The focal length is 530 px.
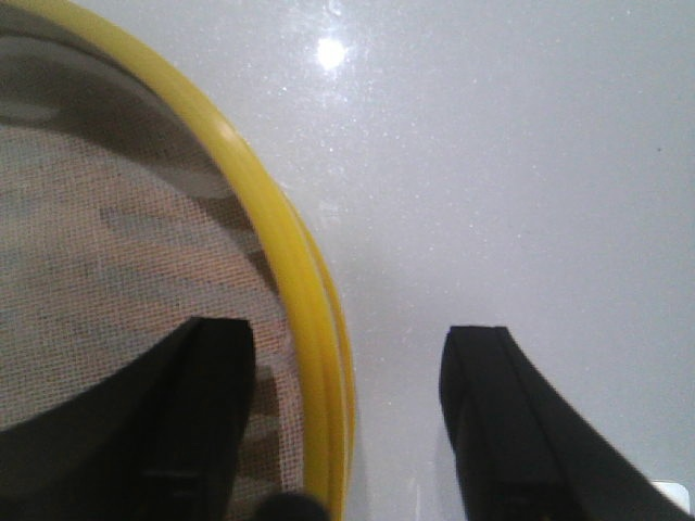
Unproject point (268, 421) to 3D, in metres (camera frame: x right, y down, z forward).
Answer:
(-0.021, 0.049, 0.141)

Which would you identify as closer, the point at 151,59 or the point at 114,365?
the point at 151,59

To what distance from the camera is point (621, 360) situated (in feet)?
0.54

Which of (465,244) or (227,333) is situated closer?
(227,333)

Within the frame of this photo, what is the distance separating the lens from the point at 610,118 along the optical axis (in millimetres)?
177

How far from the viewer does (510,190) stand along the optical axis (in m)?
0.17

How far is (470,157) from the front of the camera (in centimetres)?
17.6

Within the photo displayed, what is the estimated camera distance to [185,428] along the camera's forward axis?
0.265 feet

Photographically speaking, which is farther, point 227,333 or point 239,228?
point 239,228

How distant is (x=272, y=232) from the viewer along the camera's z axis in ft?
0.35

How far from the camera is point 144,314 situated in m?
0.14

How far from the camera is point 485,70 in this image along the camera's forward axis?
181 millimetres

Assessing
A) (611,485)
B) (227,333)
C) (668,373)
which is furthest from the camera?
(668,373)

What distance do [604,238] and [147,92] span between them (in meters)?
0.14

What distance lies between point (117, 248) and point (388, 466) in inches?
3.98

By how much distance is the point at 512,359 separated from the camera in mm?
100

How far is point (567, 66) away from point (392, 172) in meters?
0.07

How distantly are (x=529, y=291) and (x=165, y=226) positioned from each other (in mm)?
111

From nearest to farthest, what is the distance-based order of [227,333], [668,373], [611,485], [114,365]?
1. [611,485]
2. [227,333]
3. [114,365]
4. [668,373]

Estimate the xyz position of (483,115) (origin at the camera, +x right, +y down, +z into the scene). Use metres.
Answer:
(0.045, -0.040, 0.178)

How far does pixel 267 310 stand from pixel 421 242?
0.184 feet

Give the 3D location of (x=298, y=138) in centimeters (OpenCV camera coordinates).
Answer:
(-1.7, -3.3, 17.9)

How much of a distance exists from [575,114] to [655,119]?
1.02 inches
